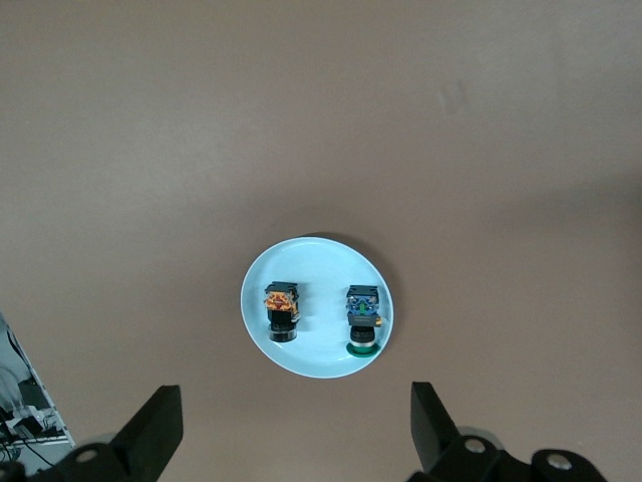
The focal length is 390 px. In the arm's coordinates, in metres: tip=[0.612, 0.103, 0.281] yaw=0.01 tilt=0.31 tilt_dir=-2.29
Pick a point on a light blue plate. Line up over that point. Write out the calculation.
Light blue plate: pixel (324, 266)
Where the gripper would land: (368, 220)
Error right in the image ~ -0.050 m
Error up in the image ~ -0.057 m
Image right, in the arm's axes = (cos(yaw), sin(yaw)) = (cos(0.01), sin(0.01)) = (1.000, 0.010)
Image up, in the arm's axes = (-sin(yaw), cos(yaw)) = (-0.010, 1.000)
Move = error right * image right + error up * image up = -0.050 * (1.000, 0.010) + (-0.057) * (-0.010, 1.000) = (-0.049, -0.058) m
New position = tip + move = (0.612, 0.103) + (-0.049, -0.058) = (0.563, 0.045) m
Length of the move = sqrt((-0.049)**2 + (-0.058)**2) = 0.076 m
Lined up before moving (within 0.02 m)? 0.076 >= 0.02, so no
